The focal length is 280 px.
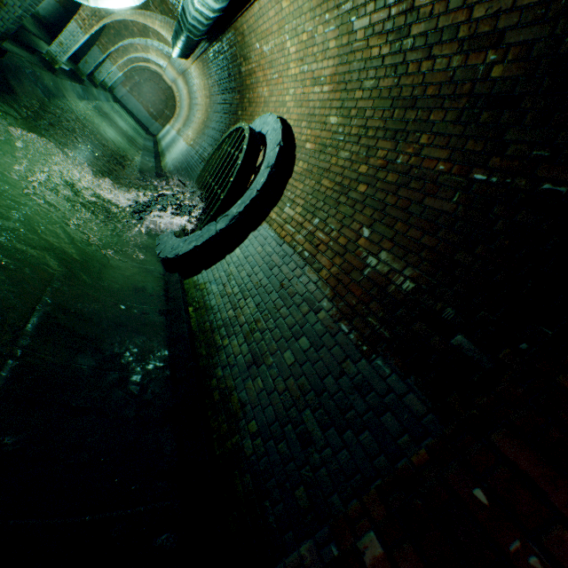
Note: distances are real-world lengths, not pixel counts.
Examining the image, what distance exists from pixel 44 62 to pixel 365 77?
1257 centimetres

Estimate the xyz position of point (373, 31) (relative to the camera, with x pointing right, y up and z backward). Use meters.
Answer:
(0.93, 2.63, -2.95)

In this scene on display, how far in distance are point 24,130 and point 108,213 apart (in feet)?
7.89

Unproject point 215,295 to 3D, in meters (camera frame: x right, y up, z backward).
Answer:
(-0.93, -0.16, -3.84)

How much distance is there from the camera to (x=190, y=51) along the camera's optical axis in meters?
7.70

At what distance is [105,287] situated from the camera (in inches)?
151

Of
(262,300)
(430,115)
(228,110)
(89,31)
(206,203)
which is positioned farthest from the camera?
(89,31)

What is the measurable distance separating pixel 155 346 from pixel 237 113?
711 cm

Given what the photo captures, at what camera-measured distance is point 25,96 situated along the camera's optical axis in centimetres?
692

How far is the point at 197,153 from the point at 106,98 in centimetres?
1724

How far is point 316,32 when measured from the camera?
385 centimetres

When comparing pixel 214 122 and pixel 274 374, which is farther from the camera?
pixel 214 122

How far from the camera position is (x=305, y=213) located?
3570 millimetres

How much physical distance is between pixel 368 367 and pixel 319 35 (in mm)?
4332

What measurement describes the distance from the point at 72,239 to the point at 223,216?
7.70 feet

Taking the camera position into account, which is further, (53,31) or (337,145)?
(53,31)

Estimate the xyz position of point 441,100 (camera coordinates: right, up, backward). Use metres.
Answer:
(1.31, 1.52, -2.36)

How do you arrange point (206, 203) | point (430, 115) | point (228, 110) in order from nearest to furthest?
point (430, 115) → point (206, 203) → point (228, 110)

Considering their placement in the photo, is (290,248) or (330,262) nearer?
(330,262)

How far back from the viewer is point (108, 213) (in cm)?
588

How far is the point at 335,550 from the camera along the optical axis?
3.99 feet

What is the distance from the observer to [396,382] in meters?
1.84

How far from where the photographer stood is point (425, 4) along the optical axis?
2371mm
